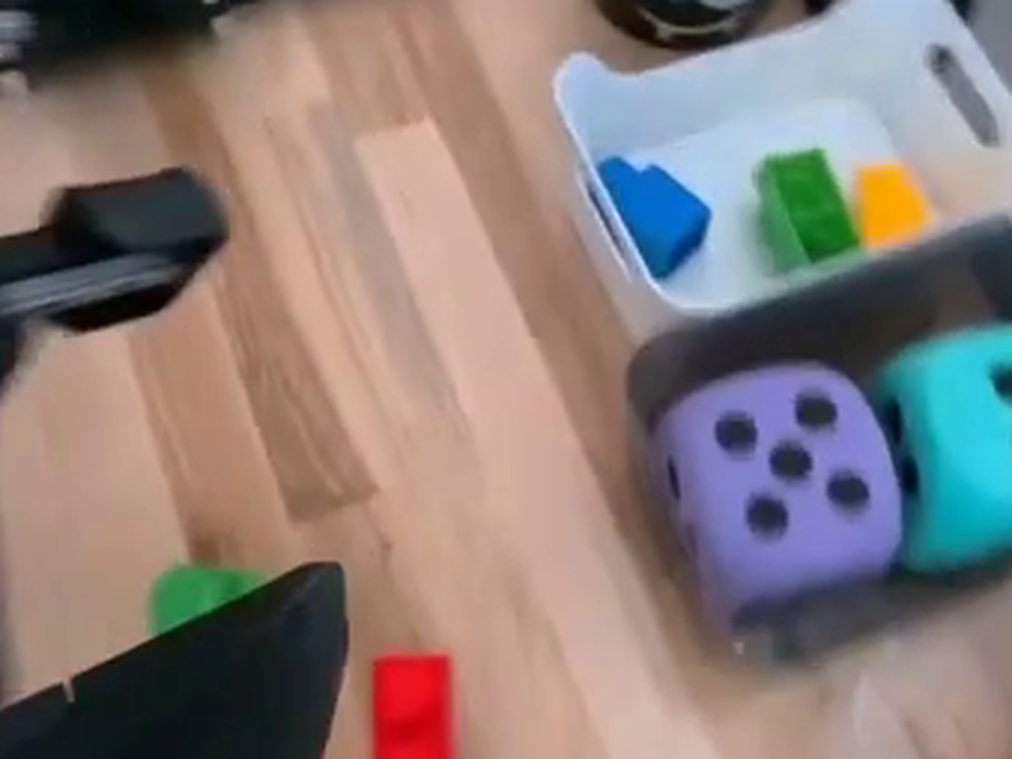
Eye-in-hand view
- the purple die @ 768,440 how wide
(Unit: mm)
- 84 millimeters
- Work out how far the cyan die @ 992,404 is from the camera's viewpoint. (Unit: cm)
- 37.5 centimeters
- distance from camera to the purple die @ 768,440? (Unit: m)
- 0.362 meters
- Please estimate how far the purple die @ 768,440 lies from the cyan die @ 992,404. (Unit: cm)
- 9.1 centimeters
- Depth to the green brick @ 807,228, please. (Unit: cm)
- 44.4 centimeters
